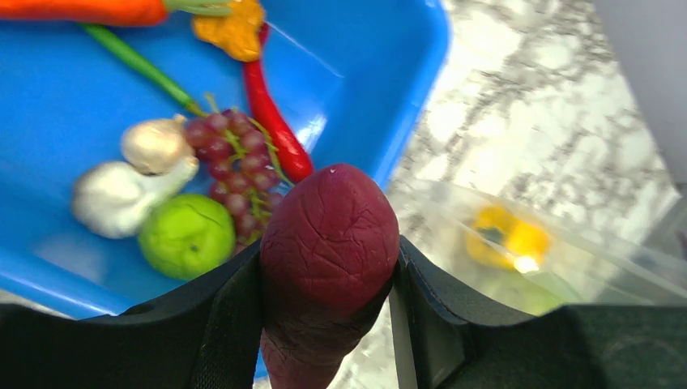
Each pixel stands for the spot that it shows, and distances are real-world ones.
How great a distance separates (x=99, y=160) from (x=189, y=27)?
0.14 metres

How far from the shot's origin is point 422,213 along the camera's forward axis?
15.78 inches

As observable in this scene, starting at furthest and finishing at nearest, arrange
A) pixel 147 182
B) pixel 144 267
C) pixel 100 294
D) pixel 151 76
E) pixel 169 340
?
1. pixel 151 76
2. pixel 147 182
3. pixel 144 267
4. pixel 100 294
5. pixel 169 340

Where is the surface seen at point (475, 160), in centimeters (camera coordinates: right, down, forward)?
(16.2, -4.9, 44.0)

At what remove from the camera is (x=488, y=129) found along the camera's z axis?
455 millimetres

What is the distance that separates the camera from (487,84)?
461 millimetres

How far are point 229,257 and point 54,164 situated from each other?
6.00 inches

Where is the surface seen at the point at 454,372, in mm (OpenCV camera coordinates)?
(20, 32, 63)

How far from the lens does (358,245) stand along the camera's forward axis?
0.10 m

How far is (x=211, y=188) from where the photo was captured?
0.29 metres

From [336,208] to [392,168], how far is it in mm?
152

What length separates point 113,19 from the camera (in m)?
0.26

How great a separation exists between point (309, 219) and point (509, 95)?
0.46m

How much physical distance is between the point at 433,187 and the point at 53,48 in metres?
0.38

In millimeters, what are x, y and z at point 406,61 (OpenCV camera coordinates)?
(50, -114, 292)

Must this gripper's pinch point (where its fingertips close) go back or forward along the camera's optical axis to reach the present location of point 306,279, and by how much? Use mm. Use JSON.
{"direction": "back", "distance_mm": 48}

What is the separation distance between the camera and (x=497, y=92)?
467mm

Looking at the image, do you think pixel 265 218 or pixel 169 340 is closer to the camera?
pixel 169 340

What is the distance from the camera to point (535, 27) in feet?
1.68

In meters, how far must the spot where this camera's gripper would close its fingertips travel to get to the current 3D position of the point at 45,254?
0.15

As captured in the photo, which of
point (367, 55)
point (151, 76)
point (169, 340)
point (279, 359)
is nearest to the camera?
point (169, 340)

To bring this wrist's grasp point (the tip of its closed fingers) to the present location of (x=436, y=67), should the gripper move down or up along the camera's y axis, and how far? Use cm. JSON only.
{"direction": "up", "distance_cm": 11.9}

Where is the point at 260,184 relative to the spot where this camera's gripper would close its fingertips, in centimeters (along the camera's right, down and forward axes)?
(-6.5, -3.1, 14.6)

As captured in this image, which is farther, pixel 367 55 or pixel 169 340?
pixel 367 55

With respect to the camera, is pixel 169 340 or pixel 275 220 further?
pixel 275 220

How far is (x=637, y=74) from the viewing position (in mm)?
595

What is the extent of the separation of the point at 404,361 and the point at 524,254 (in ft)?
0.95
